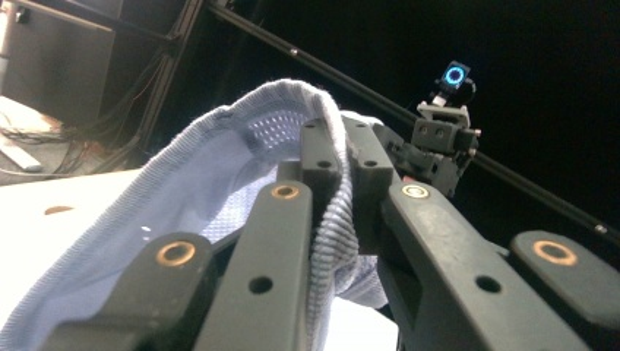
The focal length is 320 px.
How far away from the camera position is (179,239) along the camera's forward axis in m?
0.067

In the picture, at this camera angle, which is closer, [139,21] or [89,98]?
[139,21]

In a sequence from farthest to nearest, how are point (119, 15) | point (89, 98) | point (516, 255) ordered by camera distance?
point (89, 98)
point (119, 15)
point (516, 255)

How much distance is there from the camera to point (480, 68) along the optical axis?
1094 mm

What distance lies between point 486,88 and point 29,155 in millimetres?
2008

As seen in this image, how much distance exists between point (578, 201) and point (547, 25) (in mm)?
585

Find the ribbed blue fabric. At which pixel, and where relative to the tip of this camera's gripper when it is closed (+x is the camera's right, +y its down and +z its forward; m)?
(332, 220), offset (0.002, 0.017, -0.021)

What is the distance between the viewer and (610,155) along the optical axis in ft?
3.313

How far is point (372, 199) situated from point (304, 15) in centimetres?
136.7

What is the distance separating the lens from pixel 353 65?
1250 mm

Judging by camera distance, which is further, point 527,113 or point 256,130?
point 527,113

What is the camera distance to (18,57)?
162.4cm

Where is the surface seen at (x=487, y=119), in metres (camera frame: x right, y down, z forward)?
(0.625, -0.198, 1.109)

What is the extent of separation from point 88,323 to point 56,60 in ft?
6.731

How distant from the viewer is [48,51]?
5.127ft

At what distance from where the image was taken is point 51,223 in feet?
1.322

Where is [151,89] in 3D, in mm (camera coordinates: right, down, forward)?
(-743, -402, 1482)

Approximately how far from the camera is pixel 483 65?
3.572 feet
